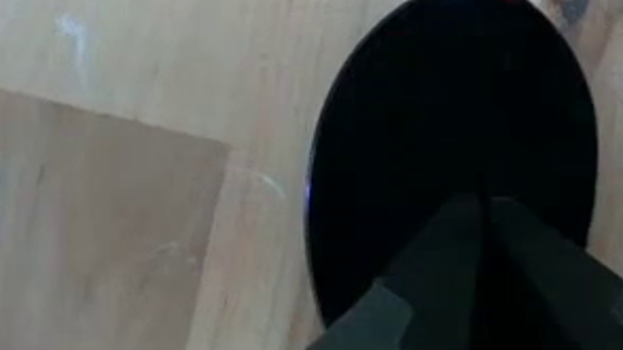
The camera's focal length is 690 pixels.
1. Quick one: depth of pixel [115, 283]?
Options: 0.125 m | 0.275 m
0.125 m
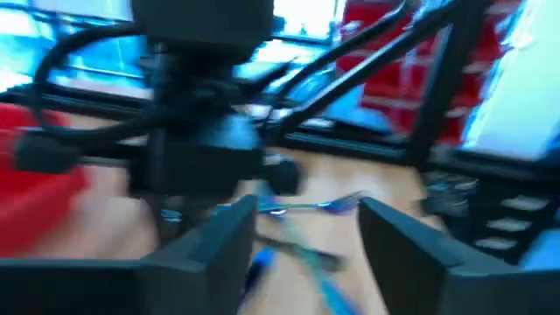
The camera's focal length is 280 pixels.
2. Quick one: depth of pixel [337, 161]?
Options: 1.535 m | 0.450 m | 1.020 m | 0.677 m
0.450 m
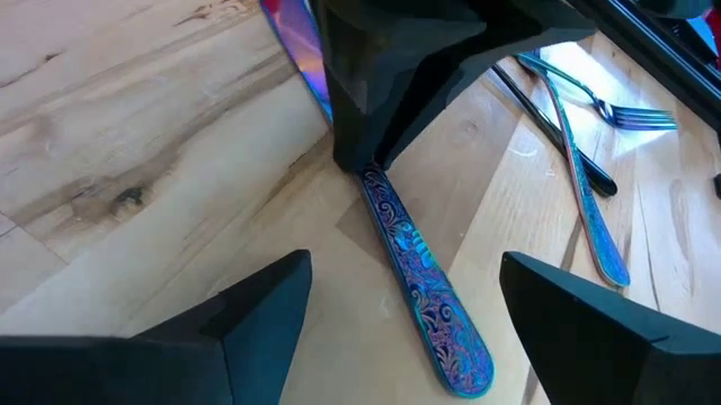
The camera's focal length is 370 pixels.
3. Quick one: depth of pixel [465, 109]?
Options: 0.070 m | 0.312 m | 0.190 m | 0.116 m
0.190 m
